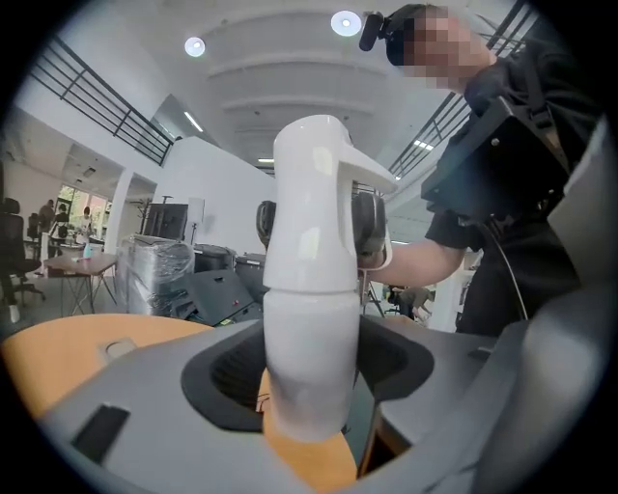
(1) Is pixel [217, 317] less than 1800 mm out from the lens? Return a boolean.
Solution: true
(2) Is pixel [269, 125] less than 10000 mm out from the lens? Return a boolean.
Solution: true
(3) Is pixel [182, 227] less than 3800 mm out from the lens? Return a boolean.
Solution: true
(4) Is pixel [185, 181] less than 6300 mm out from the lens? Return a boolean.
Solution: true
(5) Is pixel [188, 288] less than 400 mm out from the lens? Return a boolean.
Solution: false
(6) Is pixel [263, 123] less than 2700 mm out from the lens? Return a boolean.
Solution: false
